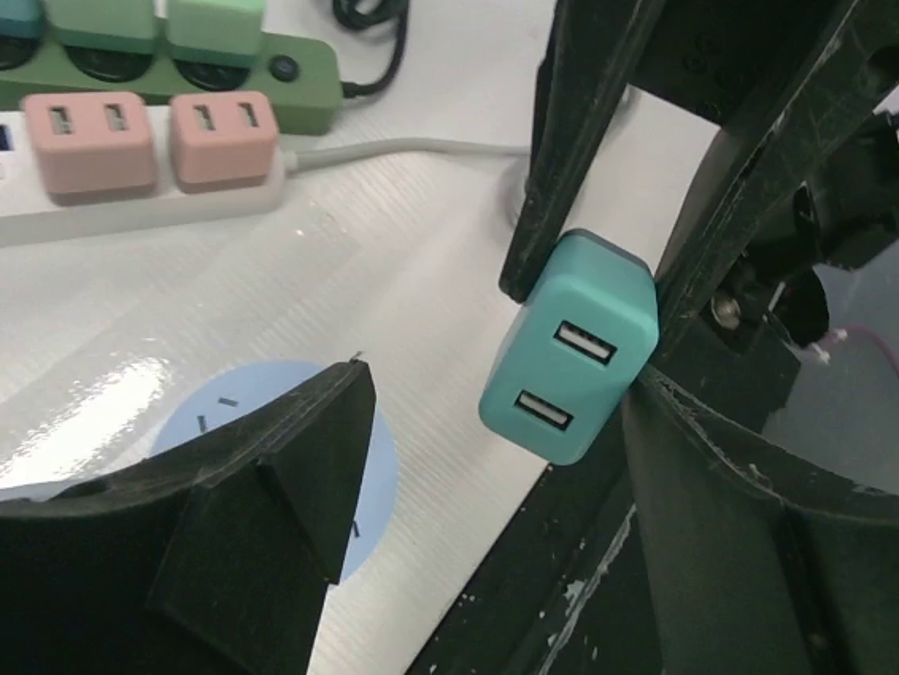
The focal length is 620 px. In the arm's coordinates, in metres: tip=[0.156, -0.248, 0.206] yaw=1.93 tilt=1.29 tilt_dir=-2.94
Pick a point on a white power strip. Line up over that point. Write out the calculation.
White power strip: pixel (29, 215)
Going straight down, the gripper lands at: (496, 367)
Error right in the picture ≈ -0.137 m
Error up in the picture ≈ 0.084 m
Picture right, in the arm's axes = (cos(yaw), sin(yaw)) = (cos(1.93), sin(1.93)) = (-0.352, 0.936)
Picture up, in the arm's axes = (-sin(yaw), cos(yaw)) = (-0.936, -0.352)
Move = error right * picture right + error up * picture up = -0.137 * (-0.352, 0.936) + 0.084 * (-0.936, -0.352) = (-0.030, -0.158) m
Goal = tip + move = (0.156, -0.248) + (-0.030, -0.158) = (0.126, -0.406) m
Distance to move = sqrt((-0.030)^2 + (-0.158)^2) = 0.161 m
Already lined up (within 0.02 m)? 0.161 >= 0.02, so no
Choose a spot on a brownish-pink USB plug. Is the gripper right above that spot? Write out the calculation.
Brownish-pink USB plug: pixel (224, 134)
Going straight down, the gripper lands at: (496, 367)
Error right in the picture ≈ -0.071 m
Error up in the picture ≈ 0.116 m
Picture right, in the arm's axes = (cos(yaw), sin(yaw)) = (cos(1.93), sin(1.93)) = (-0.352, 0.936)
Picture up, in the arm's axes = (-sin(yaw), cos(yaw)) = (-0.936, -0.352)
Move = error right * picture right + error up * picture up = -0.071 * (-0.352, 0.936) + 0.116 * (-0.936, -0.352) = (-0.084, -0.107) m
Goal = tip + move = (0.156, -0.248) + (-0.084, -0.107) = (0.072, -0.355) m
Distance to move = sqrt((-0.084)^2 + (-0.107)^2) = 0.136 m
Lined up (within 0.02 m)? 0.136 >= 0.02, so no
